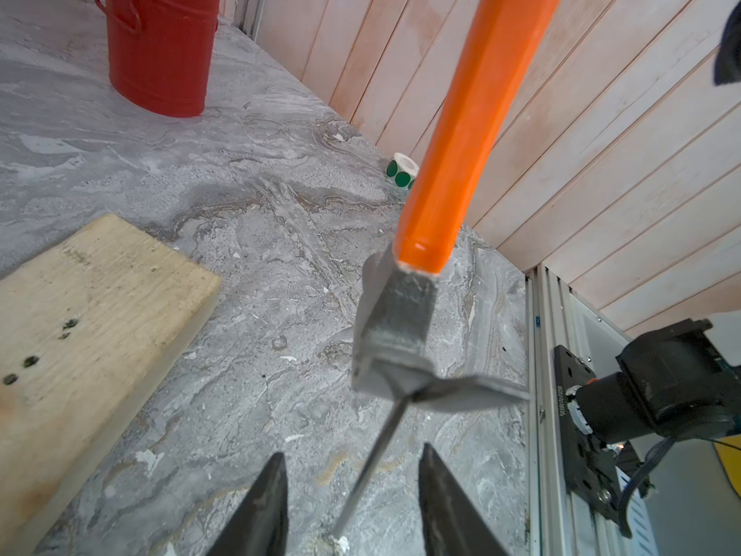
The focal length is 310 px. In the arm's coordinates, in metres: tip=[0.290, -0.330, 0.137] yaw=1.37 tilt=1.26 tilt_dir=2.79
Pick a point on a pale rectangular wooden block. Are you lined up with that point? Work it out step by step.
Pale rectangular wooden block: pixel (20, 441)
Spot straight below the gripper: (258, 522)
Gap right in the picture ≈ -0.108 m
Gap up in the picture ≈ 0.013 m
Picture right, in the arm's axes = (cos(yaw), sin(yaw)) = (cos(1.37), sin(1.37)) = (0.199, 0.980)
Picture up, in the arm's axes = (-sin(yaw), cos(yaw)) = (-0.980, 0.199)
Move = gap right × picture right + gap up × picture up = -0.108 × (0.199, 0.980) + 0.013 × (-0.980, 0.199) = (-0.034, -0.103) m
Target = tip + move = (0.290, -0.330) + (-0.034, -0.103) = (0.256, -0.433) m
Distance to move = √((-0.034)² + (-0.103)²) = 0.108 m
Lined up (within 0.02 m)? 0.108 ≥ 0.02, so no
